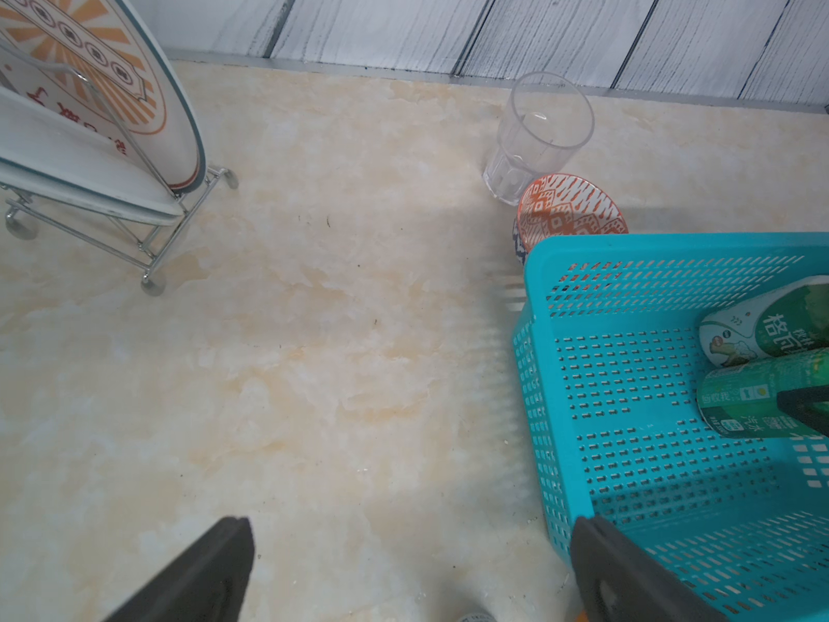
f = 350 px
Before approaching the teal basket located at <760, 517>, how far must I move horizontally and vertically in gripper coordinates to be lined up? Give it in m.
Right by 0.338 metres and down by 0.208 metres.
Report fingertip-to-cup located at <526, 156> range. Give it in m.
Around 0.322 metres.
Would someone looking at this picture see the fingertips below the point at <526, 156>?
Yes.
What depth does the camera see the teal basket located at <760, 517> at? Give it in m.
Around 0.325 metres.
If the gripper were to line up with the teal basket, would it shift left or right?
Right.
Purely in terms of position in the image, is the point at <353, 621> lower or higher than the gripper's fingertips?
Lower.
